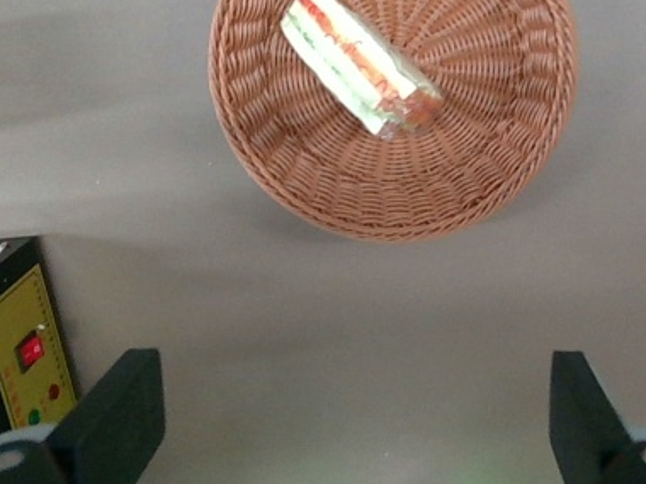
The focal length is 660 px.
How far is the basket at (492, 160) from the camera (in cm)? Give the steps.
Physical size ≈ 29.0 cm
Edges: (209, 57), (575, 57)
Size in pixels = 575 - 209 = 366 px
Depth = focal length * physical size / size in pixels = 660 * 29.0 / 366 = 52.3 cm
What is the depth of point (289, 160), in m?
0.572
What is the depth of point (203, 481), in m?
0.690
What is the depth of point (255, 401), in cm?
66.7
